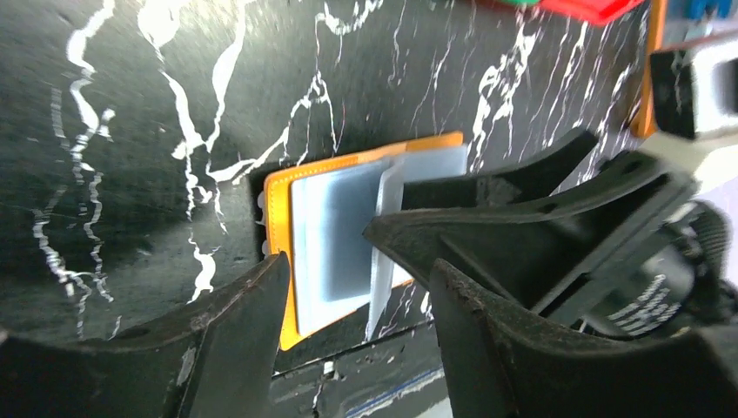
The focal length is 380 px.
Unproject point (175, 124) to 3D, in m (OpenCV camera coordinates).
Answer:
(-0.073, -0.034, 0.147)

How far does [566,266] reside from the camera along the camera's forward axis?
0.502 ft

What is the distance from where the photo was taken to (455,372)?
0.327 feet

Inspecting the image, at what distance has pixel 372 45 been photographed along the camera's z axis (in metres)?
0.195

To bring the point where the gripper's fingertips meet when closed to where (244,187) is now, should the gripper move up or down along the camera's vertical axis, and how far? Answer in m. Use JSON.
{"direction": "up", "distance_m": 0.029}

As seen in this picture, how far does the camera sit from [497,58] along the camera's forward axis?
0.271m

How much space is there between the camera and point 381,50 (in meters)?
0.200

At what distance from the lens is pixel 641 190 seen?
137 mm

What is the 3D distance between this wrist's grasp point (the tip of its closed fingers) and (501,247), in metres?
0.066

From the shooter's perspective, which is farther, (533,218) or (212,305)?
(533,218)

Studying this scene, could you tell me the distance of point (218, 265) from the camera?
7.10 inches

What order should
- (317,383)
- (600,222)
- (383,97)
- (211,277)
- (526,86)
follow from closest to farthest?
(600,222) < (211,277) < (383,97) < (317,383) < (526,86)

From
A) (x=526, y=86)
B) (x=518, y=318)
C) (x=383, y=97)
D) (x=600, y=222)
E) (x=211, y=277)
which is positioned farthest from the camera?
(x=526, y=86)

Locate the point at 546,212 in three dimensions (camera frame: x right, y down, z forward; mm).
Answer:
(73, 0, 148)

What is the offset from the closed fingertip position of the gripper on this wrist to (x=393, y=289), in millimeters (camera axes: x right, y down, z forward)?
(26, 41, 137)

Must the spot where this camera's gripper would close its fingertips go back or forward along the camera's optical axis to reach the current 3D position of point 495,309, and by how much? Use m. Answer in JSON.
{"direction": "back", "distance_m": 0.062}

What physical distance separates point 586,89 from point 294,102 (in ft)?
1.160

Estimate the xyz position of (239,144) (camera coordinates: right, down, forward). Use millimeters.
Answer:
(-54, -30, 166)

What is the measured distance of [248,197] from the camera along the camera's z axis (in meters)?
0.179

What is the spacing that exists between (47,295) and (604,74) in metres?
0.508

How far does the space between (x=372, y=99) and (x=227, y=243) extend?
0.352 ft

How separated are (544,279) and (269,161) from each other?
13.4cm

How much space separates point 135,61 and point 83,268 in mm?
80

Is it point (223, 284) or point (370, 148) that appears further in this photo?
point (370, 148)

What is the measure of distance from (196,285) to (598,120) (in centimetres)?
47.5

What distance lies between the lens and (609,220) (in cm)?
14.5

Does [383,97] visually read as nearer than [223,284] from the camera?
No
